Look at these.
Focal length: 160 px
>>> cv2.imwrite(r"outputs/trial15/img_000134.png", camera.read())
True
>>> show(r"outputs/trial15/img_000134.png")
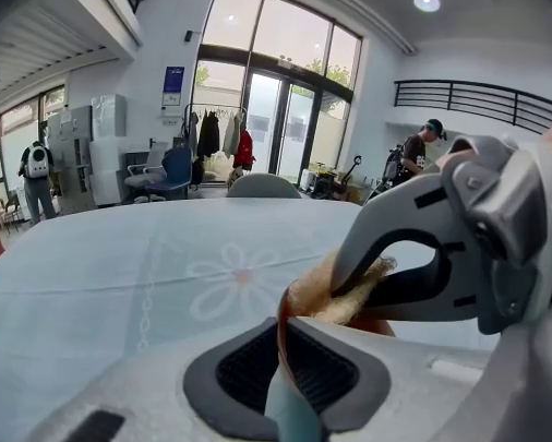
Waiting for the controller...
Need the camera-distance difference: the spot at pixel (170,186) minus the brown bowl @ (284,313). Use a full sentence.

From the viewpoint, the spot at pixel (170,186) is farther than the brown bowl @ (284,313) by approximately 1.59 meters.

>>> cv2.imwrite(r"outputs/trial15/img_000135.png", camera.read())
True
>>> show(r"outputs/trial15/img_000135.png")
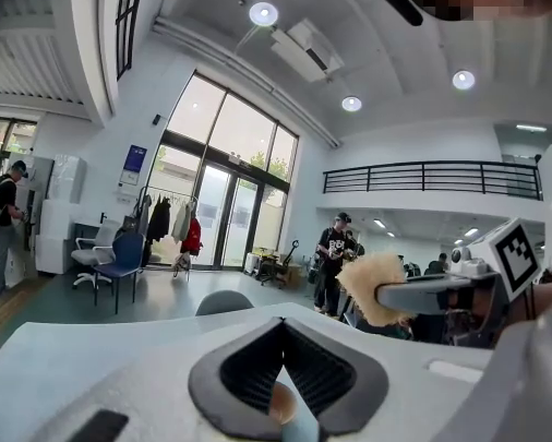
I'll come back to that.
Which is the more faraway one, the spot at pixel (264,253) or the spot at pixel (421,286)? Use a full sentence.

From the camera's viewpoint, the farther of the spot at pixel (264,253) and the spot at pixel (421,286) is the spot at pixel (264,253).

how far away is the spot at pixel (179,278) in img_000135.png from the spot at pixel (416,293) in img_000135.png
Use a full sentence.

The spot at pixel (416,293) in img_000135.png and the spot at pixel (179,278) in img_000135.png sit about 3.34 meters from each other.

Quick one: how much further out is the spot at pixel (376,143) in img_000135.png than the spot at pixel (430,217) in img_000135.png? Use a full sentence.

Compared with the spot at pixel (430,217) in img_000135.png, the spot at pixel (376,143) in img_000135.png is farther from the lens by 0.97 meters.

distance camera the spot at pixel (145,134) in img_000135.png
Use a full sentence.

Looking through the camera, the spot at pixel (145,134) in img_000135.png is about 2.35 meters away.

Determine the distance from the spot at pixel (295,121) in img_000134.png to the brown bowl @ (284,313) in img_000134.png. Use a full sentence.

The direct distance between the spot at pixel (295,121) in img_000134.png and the brown bowl @ (284,313) in img_000134.png works out to 3.96 meters.

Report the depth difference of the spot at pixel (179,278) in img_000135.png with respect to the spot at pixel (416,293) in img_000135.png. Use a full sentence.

Depth-wise, the spot at pixel (179,278) in img_000135.png exceeds the spot at pixel (416,293) in img_000135.png by 2.55 meters.

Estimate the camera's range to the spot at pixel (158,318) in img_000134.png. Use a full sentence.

Seen from the camera, the spot at pixel (158,318) in img_000134.png lies at a depth of 0.14 meters.

